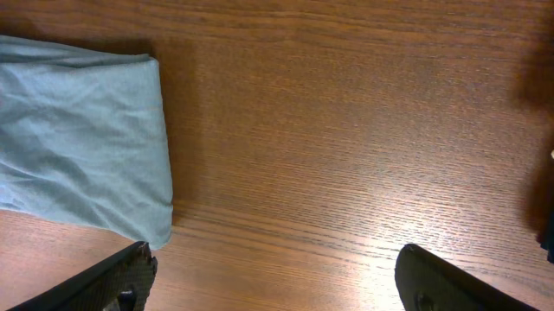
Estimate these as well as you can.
<question>Say whether the cloth at x=85, y=173 is left of the gripper.</question>
<answer>yes</answer>
<question>What's the approach distance from the fingertips to the cloth at x=85, y=173? [centimetres]</question>
<answer>About 12.2 centimetres.</answer>
